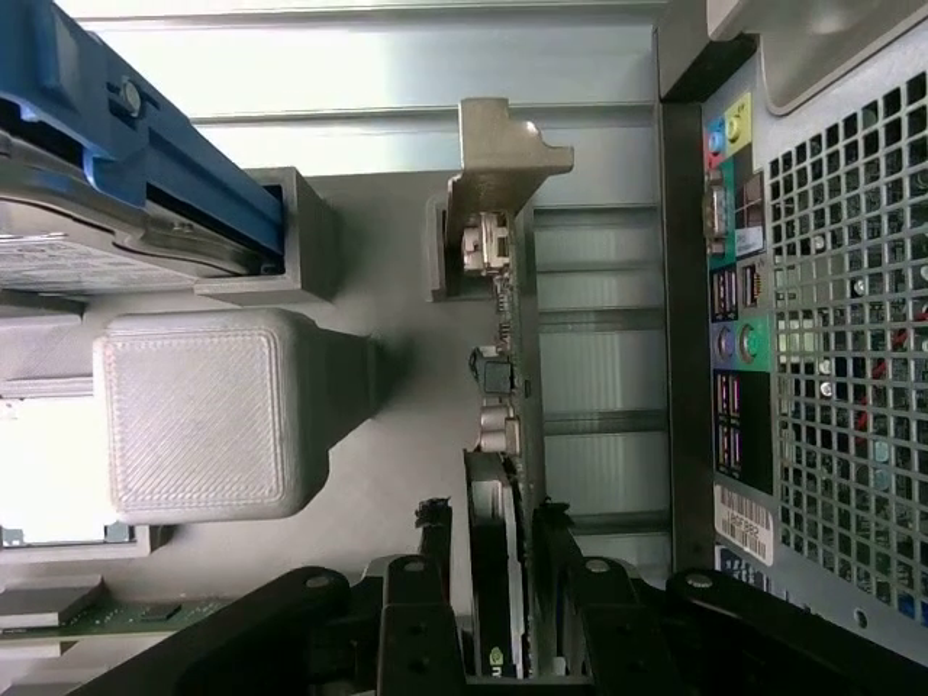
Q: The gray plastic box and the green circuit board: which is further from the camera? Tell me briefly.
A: Probably the green circuit board.
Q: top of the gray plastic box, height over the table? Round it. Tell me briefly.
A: Its top is 14 centimeters up.
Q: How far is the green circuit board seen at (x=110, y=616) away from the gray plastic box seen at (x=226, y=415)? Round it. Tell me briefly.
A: Looks like 18 centimeters.
